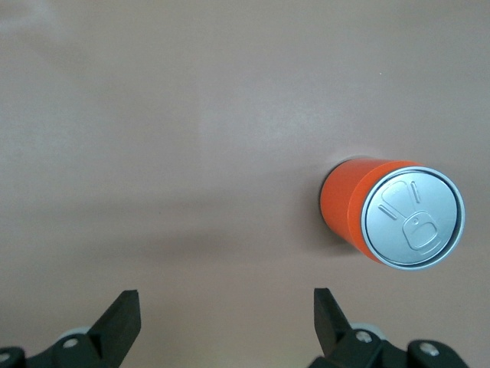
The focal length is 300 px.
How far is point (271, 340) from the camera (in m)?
0.692
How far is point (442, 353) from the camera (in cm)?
9.5
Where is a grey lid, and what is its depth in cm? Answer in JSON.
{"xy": [412, 220], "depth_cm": 46.5}
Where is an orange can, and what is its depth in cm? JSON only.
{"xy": [399, 210], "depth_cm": 46.4}
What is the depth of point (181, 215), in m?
0.655
